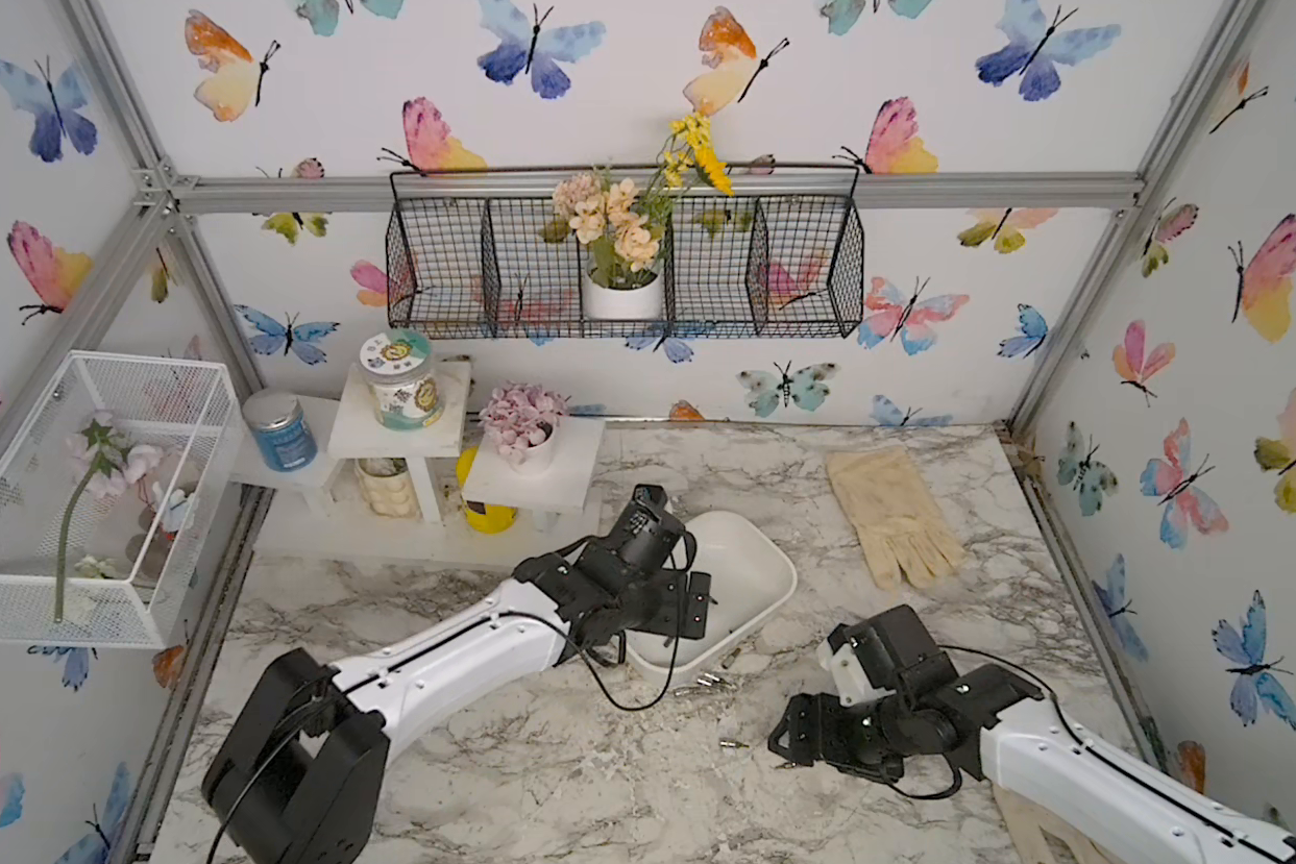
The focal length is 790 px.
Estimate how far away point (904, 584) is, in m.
1.040
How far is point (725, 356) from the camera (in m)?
1.189
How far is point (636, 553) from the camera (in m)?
0.669
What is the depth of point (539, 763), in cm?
89.7
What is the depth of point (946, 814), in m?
0.862
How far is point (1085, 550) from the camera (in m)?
1.139
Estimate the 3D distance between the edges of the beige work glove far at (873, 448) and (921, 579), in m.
0.229
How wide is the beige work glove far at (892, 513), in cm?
14.0
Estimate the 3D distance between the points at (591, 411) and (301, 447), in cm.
48.0
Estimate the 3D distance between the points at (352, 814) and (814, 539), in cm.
78.3
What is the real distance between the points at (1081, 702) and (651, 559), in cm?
62.2
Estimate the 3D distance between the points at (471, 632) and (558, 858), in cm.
40.7
